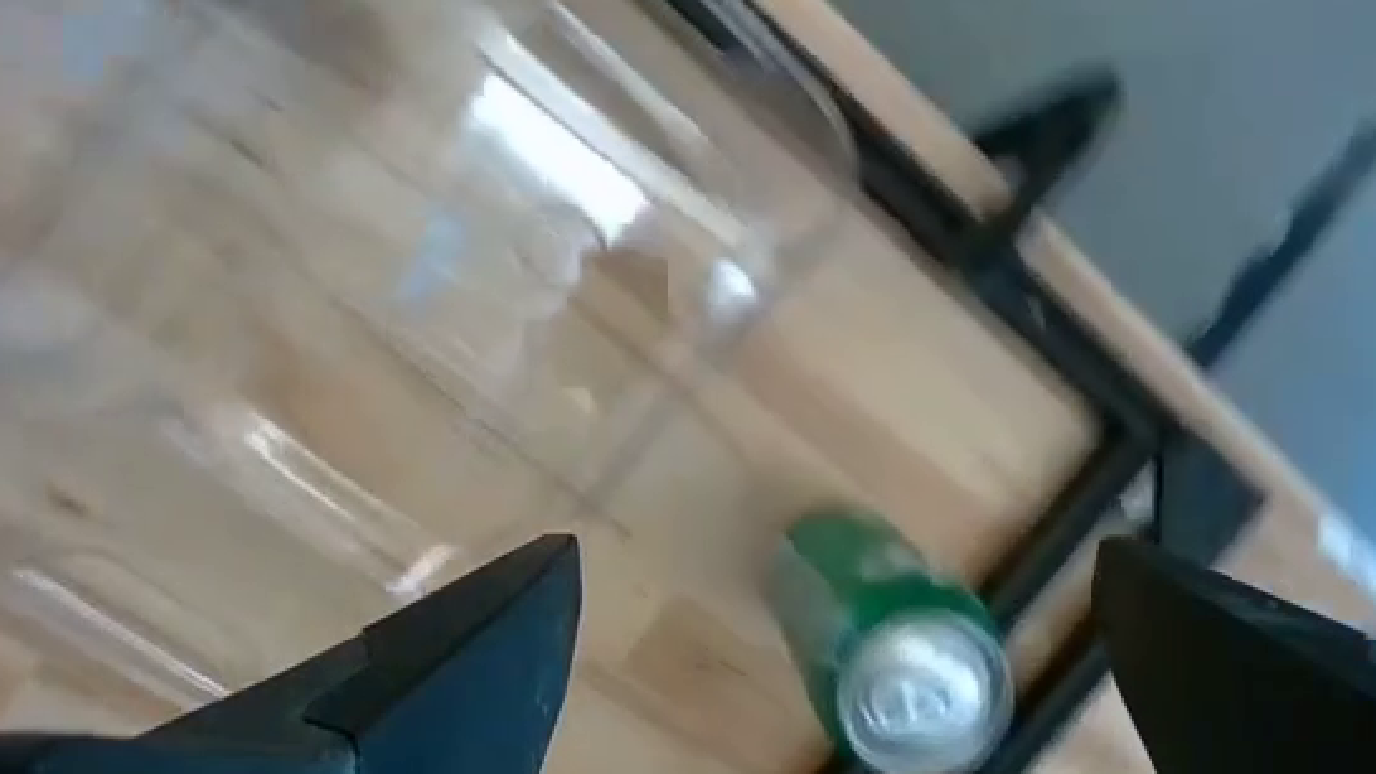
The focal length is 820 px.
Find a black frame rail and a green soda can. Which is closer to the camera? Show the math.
Black frame rail: pixel (1042, 139), depth ≈ 32.0 cm
Green soda can: pixel (890, 634), depth ≈ 24.2 cm
Compare the depths: 24.2 < 32.0
Answer: green soda can
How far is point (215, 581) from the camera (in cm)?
32.5
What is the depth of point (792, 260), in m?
0.338
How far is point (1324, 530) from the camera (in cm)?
40.1
